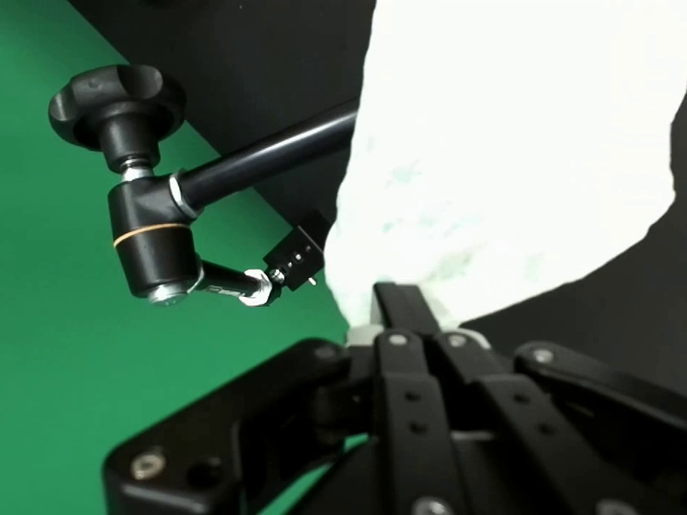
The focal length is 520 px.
### Which of the spot at pixel (522, 435) and the spot at pixel (119, 144) is at the front, depth-wise? Tell me briefly.
The spot at pixel (522, 435) is closest.

### Is the spot at pixel (133, 208) in front of the spot at pixel (406, 443), as seen from the camera? Return a boolean.
False

### Straight-line distance, the spot at pixel (325, 164) to the spot at pixel (119, 144)? Tell me briefly.
Approximately 22.7 cm.

### Quick one: depth of the spot at pixel (686, 489)? Tell me briefly.
The spot at pixel (686, 489) sits about 10.0 cm away.

### Which is closer to where the photo was taken from, the spot at pixel (325, 164) or the spot at pixel (85, 118)? Tell me briefly.
The spot at pixel (85, 118) is closest.

